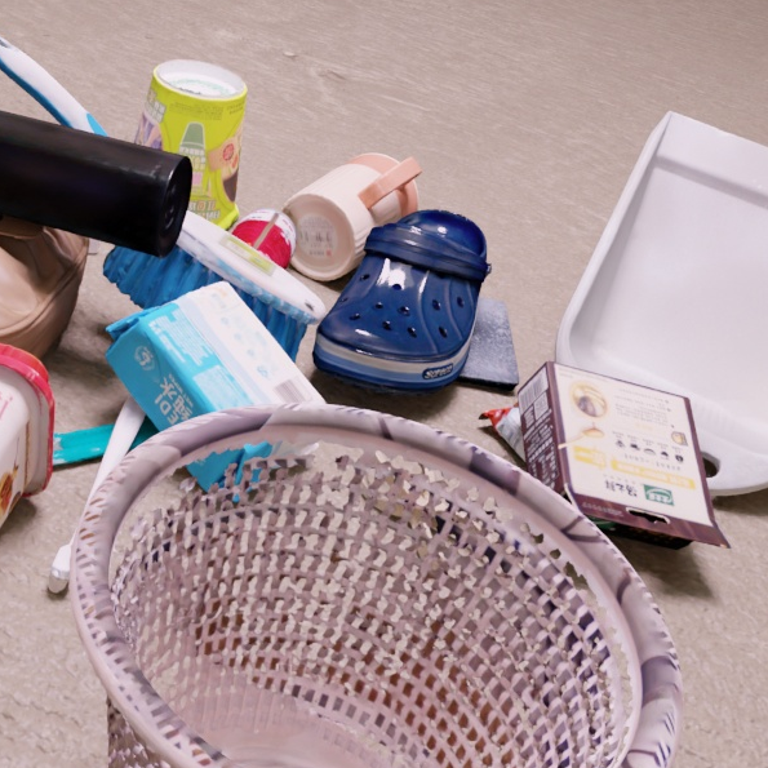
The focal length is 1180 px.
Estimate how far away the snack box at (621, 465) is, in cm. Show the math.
Edge pixels: (518, 390), (728, 546)
Actual span ≈ 17.3 cm
Span in the image = √((728 - 518)² + (546 - 390)²) = 262 px
Distance from the camera = focal length × actual span / span in the image = 1180 × 17.3 / 262 = 77.9 cm
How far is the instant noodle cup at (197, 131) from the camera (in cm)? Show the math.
Edge pixels: (202, 61), (191, 212)
Actual span ≈ 13.1 cm
Span in the image = √((202 - 191)² + (212 - 61)²) = 151 px
Distance from the camera = focal length × actual span / span in the image = 1180 × 13.1 / 151 = 102.4 cm
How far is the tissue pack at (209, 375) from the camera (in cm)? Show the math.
Edge pixels: (126, 401), (323, 401)
Actual span ≈ 12.8 cm
Span in the image = 323 - 126 = 197 px
Distance from the camera = focal length × actual span / span in the image = 1180 × 12.8 / 197 = 76.7 cm
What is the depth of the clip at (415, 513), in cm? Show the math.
Edge pixels: (357, 468), (489, 563)
Actual span ≈ 10.4 cm
Span in the image = √((489 - 357)² + (563 - 468)²) = 163 px
Distance from the camera = focal length × actual span / span in the image = 1180 × 10.4 / 163 = 75.3 cm
